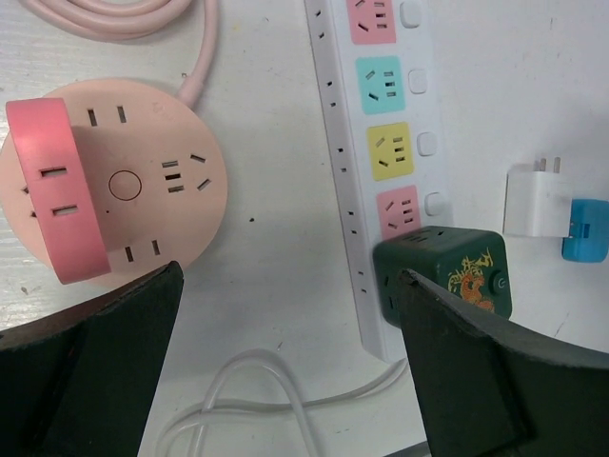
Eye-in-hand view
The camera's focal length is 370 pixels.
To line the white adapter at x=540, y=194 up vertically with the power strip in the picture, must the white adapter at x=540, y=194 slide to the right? No
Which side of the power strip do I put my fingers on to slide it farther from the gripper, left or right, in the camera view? Left
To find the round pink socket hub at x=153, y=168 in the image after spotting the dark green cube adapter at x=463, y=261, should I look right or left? Left
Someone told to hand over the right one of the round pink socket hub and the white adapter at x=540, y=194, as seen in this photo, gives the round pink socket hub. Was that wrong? Yes
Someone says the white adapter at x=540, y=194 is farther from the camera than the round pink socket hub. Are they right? Yes
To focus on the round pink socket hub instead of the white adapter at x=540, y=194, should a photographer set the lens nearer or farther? Nearer
